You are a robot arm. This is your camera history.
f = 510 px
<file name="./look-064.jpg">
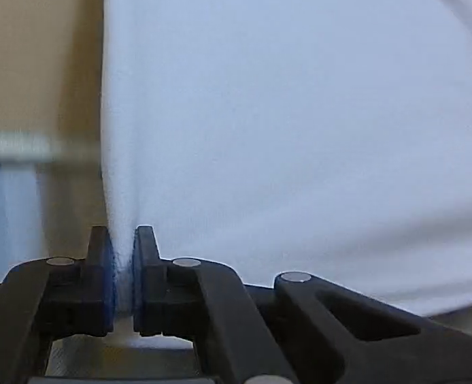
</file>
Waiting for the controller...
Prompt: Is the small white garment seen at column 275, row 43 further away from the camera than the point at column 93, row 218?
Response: Yep

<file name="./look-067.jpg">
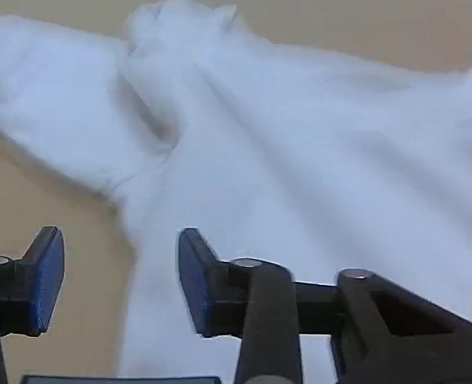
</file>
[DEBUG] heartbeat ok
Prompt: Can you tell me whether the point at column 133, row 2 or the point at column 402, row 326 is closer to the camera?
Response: The point at column 402, row 326

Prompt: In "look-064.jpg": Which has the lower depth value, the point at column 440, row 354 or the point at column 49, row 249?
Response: The point at column 440, row 354

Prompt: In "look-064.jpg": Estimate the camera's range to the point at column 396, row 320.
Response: Approx. 8.9cm

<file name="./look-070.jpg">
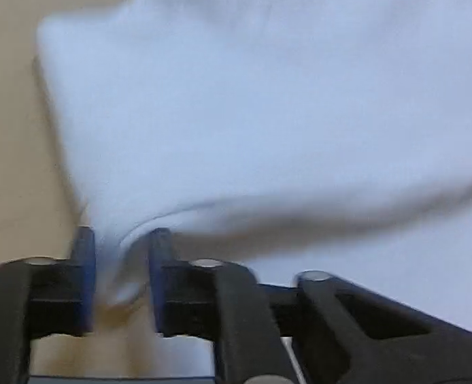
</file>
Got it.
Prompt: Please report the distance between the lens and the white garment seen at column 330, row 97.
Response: Approx. 23.9cm

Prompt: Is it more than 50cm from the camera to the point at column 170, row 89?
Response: Nope

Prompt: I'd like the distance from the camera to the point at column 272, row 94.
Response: Approx. 23.4cm

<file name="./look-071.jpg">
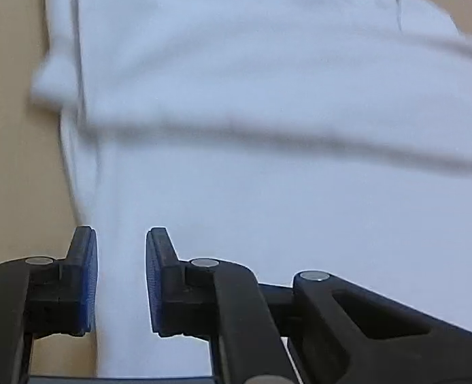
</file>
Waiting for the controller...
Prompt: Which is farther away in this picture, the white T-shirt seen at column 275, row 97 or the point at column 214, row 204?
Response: The white T-shirt seen at column 275, row 97

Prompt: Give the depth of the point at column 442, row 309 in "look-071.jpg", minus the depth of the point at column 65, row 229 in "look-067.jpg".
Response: 5.1cm

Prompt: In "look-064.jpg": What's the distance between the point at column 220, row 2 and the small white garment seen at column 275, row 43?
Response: Approx. 4.1cm

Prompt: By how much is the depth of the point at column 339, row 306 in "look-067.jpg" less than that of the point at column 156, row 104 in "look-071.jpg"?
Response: 20.0cm

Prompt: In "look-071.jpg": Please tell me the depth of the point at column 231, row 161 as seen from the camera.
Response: Approx. 31.1cm

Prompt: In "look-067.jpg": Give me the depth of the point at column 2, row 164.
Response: Approx. 30.2cm

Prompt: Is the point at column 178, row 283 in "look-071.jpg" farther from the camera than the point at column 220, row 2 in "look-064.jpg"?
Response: Nope

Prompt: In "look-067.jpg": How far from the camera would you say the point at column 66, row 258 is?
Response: Approx. 26.9cm

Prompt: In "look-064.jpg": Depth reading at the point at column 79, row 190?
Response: Approx. 20.9cm

